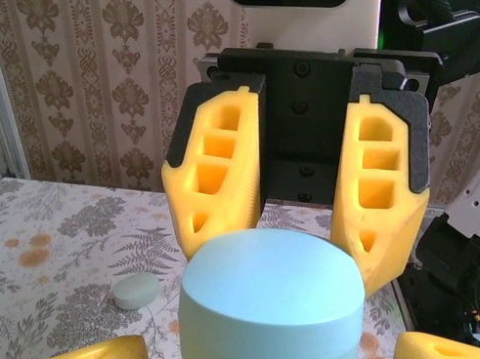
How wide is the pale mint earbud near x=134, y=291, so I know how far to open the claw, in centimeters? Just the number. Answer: 5.9
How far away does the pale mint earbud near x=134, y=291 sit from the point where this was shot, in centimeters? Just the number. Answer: 48.5
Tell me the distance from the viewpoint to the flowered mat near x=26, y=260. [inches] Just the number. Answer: 21.4
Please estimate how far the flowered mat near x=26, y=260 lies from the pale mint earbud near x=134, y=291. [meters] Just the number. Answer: 0.188
